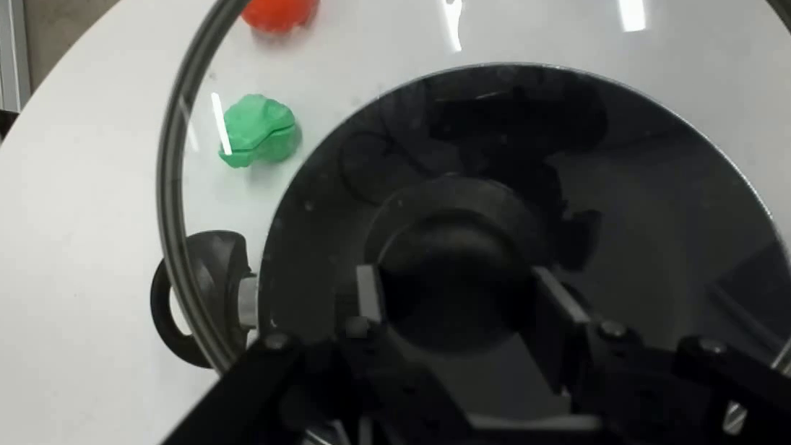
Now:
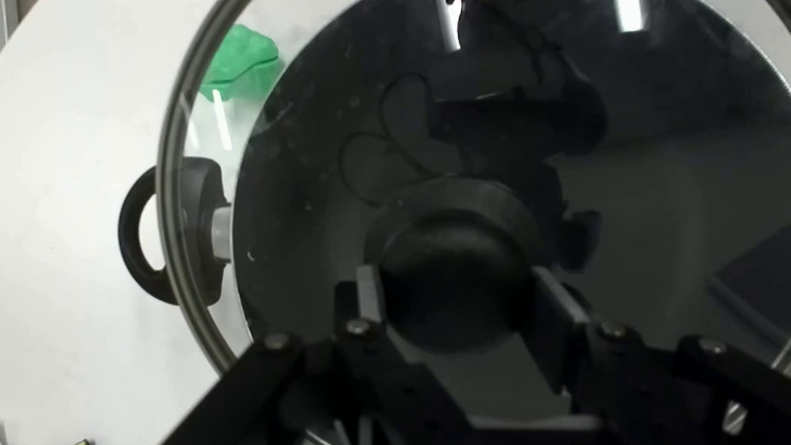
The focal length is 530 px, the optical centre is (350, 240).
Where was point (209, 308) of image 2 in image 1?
hidden
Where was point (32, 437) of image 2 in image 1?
out of view
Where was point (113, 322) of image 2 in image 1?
[135, 368]
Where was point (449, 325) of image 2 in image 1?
moved
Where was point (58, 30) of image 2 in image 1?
[81, 87]
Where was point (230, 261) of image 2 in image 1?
hidden
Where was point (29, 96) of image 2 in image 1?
[53, 149]
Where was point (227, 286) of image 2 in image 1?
hidden
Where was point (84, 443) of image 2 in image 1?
out of view
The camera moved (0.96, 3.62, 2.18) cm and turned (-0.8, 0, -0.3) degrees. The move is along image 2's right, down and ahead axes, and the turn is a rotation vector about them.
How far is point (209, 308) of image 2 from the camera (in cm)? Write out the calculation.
In image 1: hidden, so can't triangulate
Estimated depth: about 23.1 cm
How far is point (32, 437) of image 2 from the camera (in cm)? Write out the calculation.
In image 1: out of view, so can't triangulate
Estimated depth: about 48.2 cm
